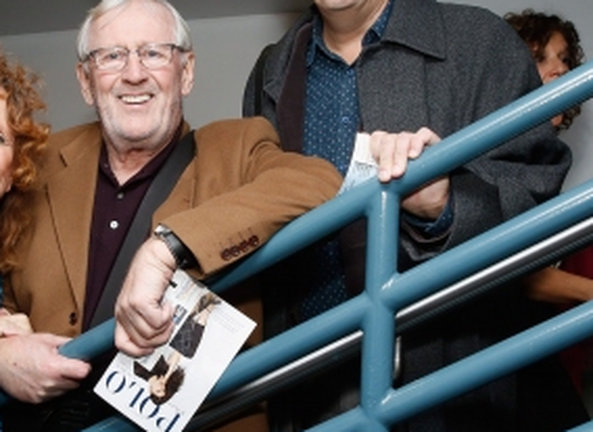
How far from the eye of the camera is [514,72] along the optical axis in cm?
180

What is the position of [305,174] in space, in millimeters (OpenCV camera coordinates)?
(13, -67, 1529)

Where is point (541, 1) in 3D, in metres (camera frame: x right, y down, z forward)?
(0.88, -0.78, 3.60)

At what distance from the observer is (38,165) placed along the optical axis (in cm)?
184

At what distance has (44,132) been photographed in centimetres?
176

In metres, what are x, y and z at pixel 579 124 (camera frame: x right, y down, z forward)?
(1.02, -0.33, 3.60)

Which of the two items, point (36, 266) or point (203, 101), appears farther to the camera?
point (203, 101)

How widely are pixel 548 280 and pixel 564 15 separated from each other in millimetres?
1669

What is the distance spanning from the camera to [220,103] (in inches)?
168

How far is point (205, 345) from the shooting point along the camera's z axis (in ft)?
4.67

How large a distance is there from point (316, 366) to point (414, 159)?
336 millimetres

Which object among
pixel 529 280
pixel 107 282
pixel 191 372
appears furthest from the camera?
pixel 529 280

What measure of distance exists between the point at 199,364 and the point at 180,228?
0.21 meters

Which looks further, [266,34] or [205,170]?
[266,34]

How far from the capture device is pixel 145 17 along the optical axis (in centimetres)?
178

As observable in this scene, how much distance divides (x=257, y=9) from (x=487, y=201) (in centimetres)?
281

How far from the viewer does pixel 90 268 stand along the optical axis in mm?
1720

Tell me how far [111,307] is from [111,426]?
0.83 feet

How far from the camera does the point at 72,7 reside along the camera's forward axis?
14.1 feet

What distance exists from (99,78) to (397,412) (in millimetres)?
861

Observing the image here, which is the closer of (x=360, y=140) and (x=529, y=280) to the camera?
(x=360, y=140)

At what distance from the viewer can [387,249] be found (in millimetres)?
1365

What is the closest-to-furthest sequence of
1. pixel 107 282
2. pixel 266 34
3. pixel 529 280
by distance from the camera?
pixel 107 282 → pixel 529 280 → pixel 266 34
